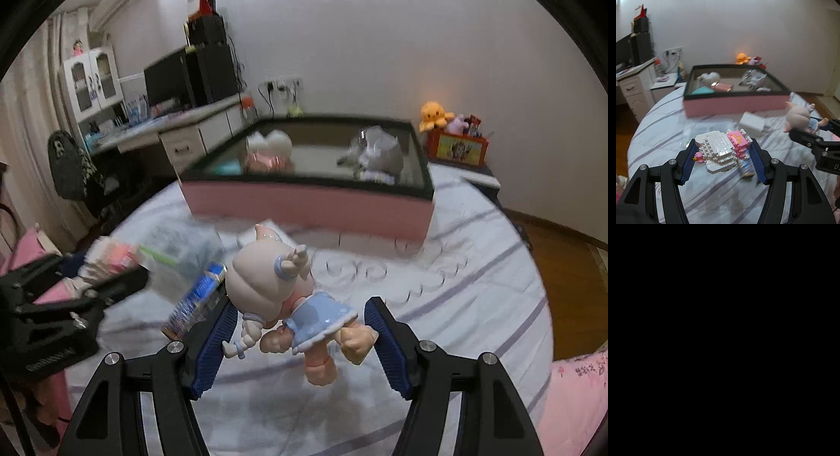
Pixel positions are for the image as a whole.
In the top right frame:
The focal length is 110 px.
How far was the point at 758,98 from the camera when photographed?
0.785 feet

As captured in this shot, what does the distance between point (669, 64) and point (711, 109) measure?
128.4 cm

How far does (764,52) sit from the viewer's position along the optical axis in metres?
1.274

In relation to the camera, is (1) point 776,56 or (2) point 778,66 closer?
(1) point 776,56

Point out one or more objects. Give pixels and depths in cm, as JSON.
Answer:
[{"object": "bed", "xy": [659, 124], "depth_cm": 20.4}, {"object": "white block", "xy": [752, 124], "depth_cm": 18.4}, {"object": "pink storage box", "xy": [735, 105], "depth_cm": 23.8}, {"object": "white-and-pink brick model", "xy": [721, 146], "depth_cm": 9.1}]

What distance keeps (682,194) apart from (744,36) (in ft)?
4.876

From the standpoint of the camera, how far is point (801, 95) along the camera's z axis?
75.03 inches

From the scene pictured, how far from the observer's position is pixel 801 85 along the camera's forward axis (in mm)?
1786

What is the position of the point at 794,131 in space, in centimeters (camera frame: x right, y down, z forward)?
(9.5, 2.7, 12.9)

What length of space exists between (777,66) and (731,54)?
0.786 meters

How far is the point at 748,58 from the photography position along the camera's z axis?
1150 mm

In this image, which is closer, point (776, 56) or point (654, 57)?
point (654, 57)

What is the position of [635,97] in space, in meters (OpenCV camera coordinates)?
(-0.930, -0.153, 0.766)

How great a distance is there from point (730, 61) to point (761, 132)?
1317 millimetres

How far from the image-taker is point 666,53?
3.313ft

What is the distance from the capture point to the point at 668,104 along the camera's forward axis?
10.33 inches

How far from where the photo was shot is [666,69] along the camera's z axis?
1.141 meters

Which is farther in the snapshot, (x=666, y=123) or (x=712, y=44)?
(x=712, y=44)
